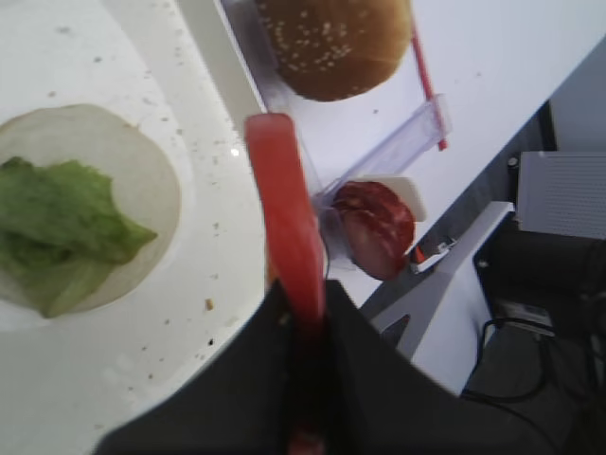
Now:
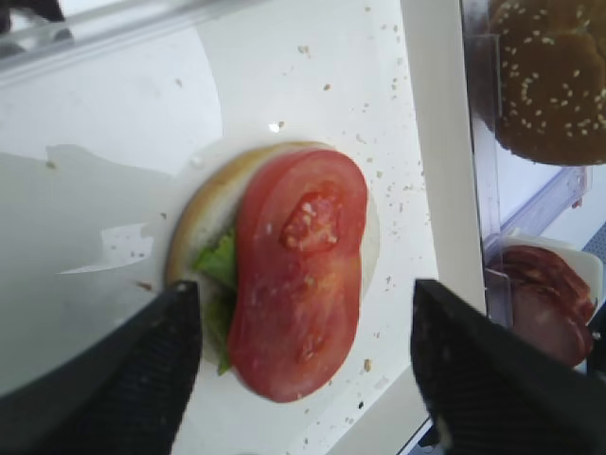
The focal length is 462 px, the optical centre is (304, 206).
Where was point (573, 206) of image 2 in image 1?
[439, 147]
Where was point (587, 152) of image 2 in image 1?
[344, 83]
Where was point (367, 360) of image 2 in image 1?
[208, 300]
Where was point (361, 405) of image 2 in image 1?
[211, 342]
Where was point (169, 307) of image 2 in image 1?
on the gripper
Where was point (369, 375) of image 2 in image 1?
[214, 314]
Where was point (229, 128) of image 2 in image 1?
out of view
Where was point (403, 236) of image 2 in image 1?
[224, 185]
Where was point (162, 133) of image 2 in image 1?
out of view
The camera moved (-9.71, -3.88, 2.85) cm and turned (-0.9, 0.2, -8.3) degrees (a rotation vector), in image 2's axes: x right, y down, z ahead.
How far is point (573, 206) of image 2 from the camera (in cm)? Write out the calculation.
In image 1: (439, 147)
Lens distortion: small
Without the rotation = (439, 147) rotated by (0.9, -0.2, 8.3) degrees = (445, 160)
Parallax in x = 445 - 573 = -128 px
Pixels from centre = 445 - 304 = 141 px
Depth = (focal length * move right - pixels from centre * move ahead) / parallax = (462 * (-9.71) - 141 * 2.85) / (-128) = (-4486.02 - 401.85) / (-128) = -4887.87 / (-128) = 38.2 cm
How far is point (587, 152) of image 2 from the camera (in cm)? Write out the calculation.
In image 1: (344, 83)
Lens distortion: small
Without the rotation = (344, 83) rotated by (0.9, -0.2, 8.3) degrees = (360, 82)
Parallax in x = 360 - 587 = -227 px
Pixels from centre = 360 - 304 = 56 px
Depth = (focal length * move right - pixels from centre * move ahead) / parallax = (462 * (-9.71) - 56 * 2.85) / (-227) = (-4486.02 - 159.6) / (-227) = -4645.62 / (-227) = 20.5 cm
